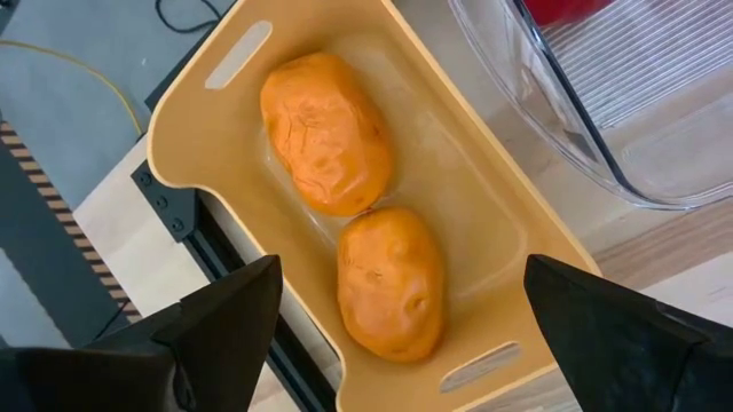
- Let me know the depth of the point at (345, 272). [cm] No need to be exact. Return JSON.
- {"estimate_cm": 21}
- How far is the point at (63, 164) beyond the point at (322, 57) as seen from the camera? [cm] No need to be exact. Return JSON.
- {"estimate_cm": 130}
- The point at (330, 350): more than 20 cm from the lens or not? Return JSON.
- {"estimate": true}
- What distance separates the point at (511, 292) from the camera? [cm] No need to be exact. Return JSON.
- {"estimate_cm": 23}
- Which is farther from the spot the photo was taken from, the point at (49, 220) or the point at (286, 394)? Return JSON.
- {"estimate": "point at (49, 220)"}
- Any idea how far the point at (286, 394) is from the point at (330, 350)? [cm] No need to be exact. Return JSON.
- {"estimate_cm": 5}
